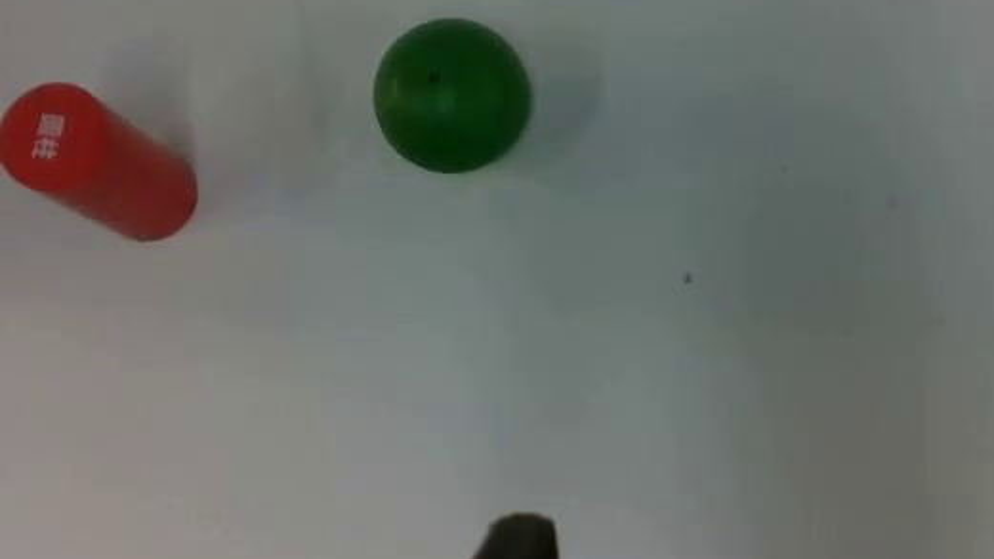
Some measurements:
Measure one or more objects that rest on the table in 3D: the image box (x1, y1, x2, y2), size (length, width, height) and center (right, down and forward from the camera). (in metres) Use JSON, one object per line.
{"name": "green ball", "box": [374, 19, 530, 174], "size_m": [0.040, 0.039, 0.039], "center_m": [-0.010, -0.048, 0.333]}

